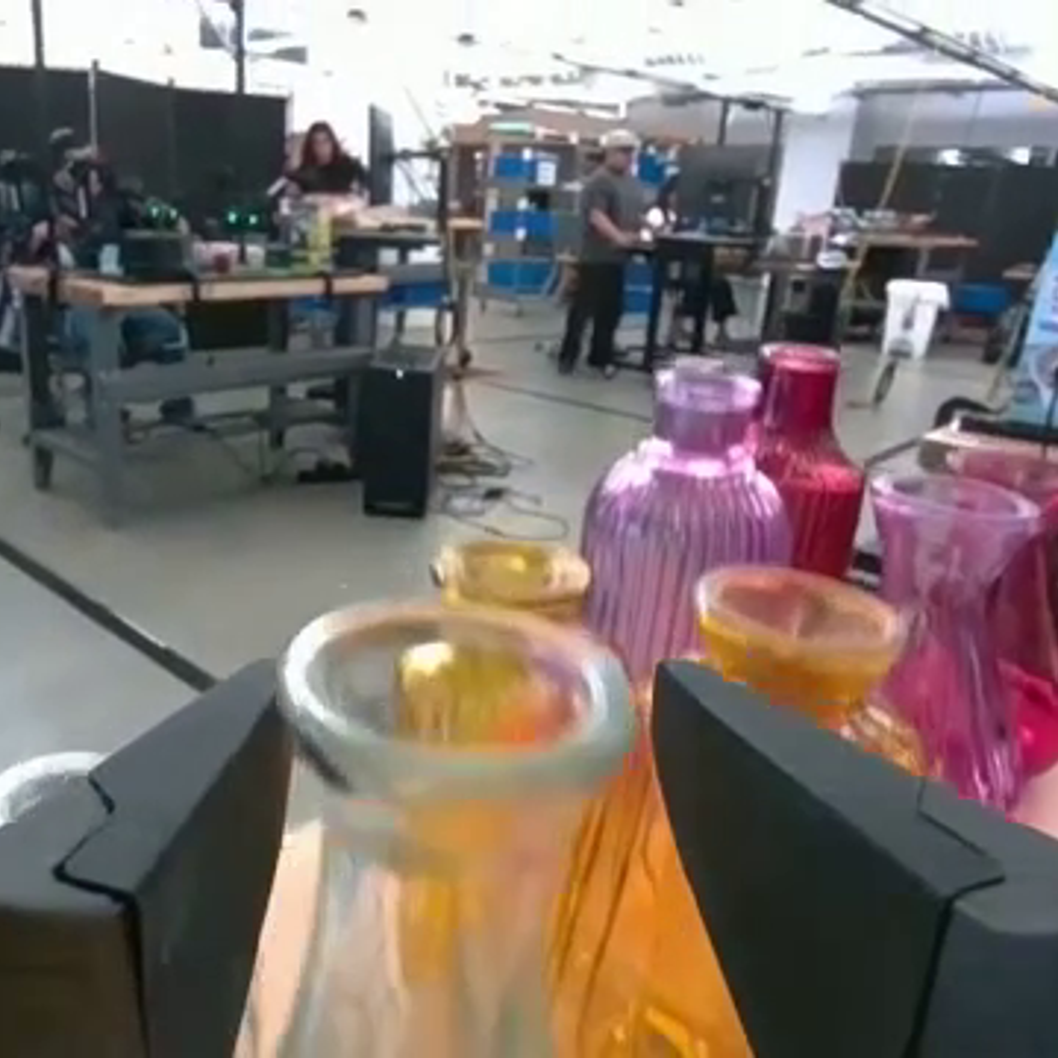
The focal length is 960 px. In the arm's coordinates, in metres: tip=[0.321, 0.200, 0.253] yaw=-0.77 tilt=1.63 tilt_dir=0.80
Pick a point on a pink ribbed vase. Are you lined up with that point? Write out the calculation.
Pink ribbed vase: at (683, 515)
Going straight down, the gripper lands at: (487, 703)
Error right in the picture: about 0.070 m
Error up in the picture: about 0.155 m
Picture right, in the arm's axes = (cos(yaw), sin(yaw)) = (cos(-0.77), sin(-0.77)) = (0.718, -0.696)
Picture up, in the arm's axes = (-sin(yaw), cos(yaw)) = (0.696, 0.718)
Move = error right * picture right + error up * picture up = 0.070 * (0.718, -0.696) + 0.155 * (0.696, 0.718) = (0.158, 0.063) m
Goal = tip + move = (0.321, 0.200) + (0.158, 0.063) = (0.479, 0.263) m
Distance to move = sqrt(0.158^2 + 0.063^2) = 0.170 m
Lined up (within 0.02 m)? 0.170 >= 0.02, so no
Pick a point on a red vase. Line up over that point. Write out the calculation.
Red vase: at (800, 456)
Going straight down, the gripper lands at: (487, 703)
Error right in the picture: about 0.132 m
Error up in the picture: about 0.228 m
Picture right, in the arm's axes = (cos(yaw), sin(yaw)) = (cos(-0.77), sin(-0.77)) = (0.718, -0.696)
Picture up, in the arm's axes = (-sin(yaw), cos(yaw)) = (0.696, 0.718)
Move = error right * picture right + error up * picture up = 0.132 * (0.718, -0.696) + 0.228 * (0.696, 0.718) = (0.253, 0.072) m
Goal = tip + move = (0.321, 0.200) + (0.253, 0.072) = (0.574, 0.272) m
Distance to move = sqrt(0.253^2 + 0.072^2) = 0.263 m
Lined up already (within 0.02 m)? 0.263 >= 0.02, so no
